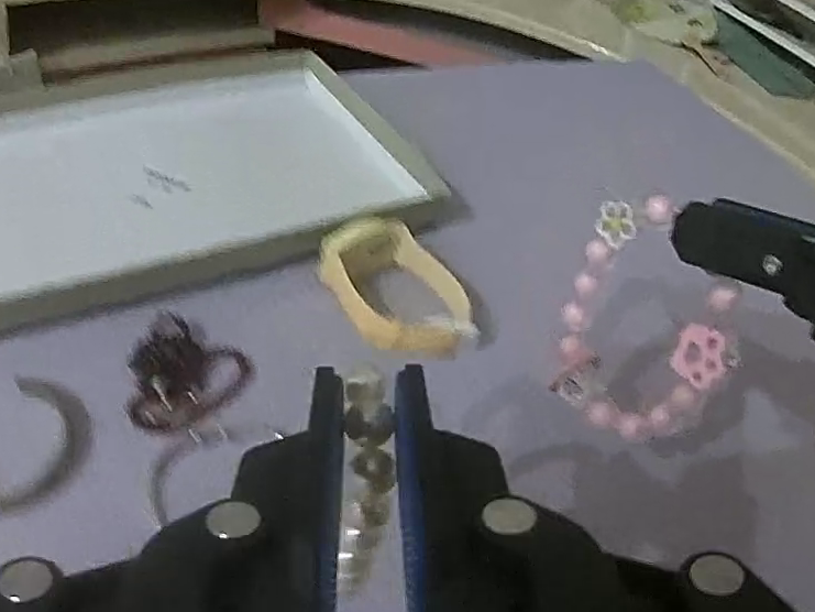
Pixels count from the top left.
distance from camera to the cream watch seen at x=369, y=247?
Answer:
34.7 centimeters.
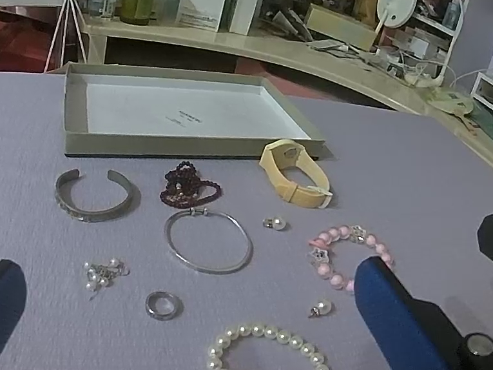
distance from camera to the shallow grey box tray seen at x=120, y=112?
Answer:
47.4 centimeters.
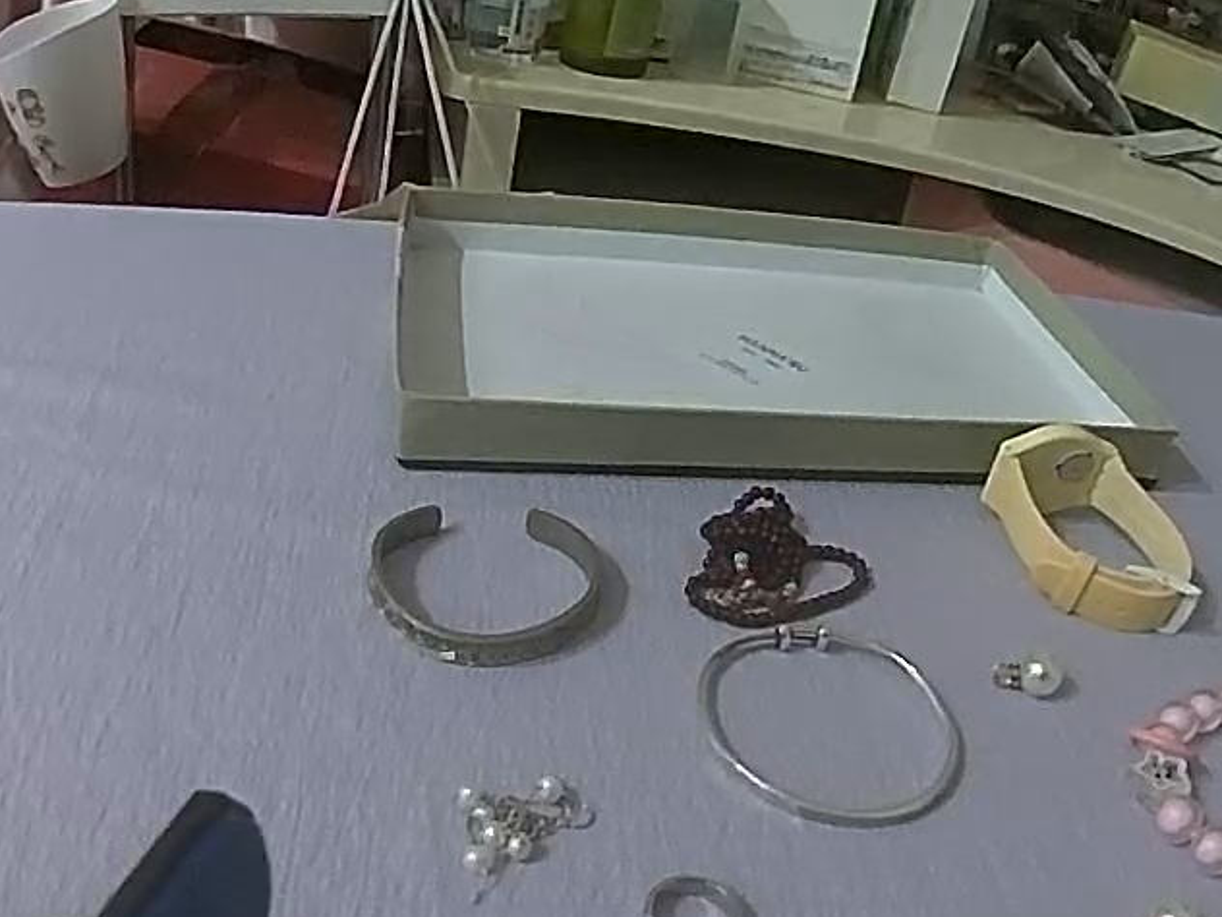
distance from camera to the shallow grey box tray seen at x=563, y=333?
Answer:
47.7 centimeters.
